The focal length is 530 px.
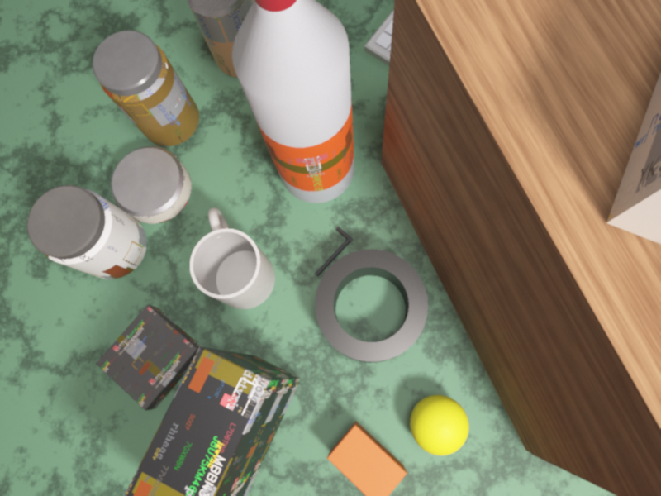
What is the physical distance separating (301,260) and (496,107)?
1.117 ft

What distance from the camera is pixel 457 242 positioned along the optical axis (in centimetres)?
45.2

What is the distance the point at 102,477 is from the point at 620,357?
519 millimetres

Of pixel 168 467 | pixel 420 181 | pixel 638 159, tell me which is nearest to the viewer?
pixel 638 159

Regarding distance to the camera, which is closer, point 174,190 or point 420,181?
point 420,181

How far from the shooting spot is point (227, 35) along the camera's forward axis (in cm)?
57.1

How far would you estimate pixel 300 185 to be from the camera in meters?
0.560

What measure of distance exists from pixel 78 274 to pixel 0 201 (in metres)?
0.140

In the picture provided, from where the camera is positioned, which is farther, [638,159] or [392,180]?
[392,180]

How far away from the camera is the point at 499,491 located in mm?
530

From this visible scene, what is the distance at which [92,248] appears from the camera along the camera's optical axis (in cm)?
51.3

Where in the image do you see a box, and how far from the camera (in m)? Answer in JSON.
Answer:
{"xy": [367, 462], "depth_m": 0.500}

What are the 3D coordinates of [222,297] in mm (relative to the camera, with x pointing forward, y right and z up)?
(504, -103, -47)

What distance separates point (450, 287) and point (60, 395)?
43.8 centimetres

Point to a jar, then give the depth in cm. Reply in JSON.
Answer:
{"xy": [145, 88], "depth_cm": 52.2}

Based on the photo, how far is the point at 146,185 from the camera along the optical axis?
59.2 centimetres

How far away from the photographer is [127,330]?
0.562 m

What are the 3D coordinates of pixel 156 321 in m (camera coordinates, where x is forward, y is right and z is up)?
(0.562, -0.185, -0.078)

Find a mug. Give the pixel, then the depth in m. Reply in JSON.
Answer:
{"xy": [231, 266], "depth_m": 0.597}

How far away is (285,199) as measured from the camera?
615 mm
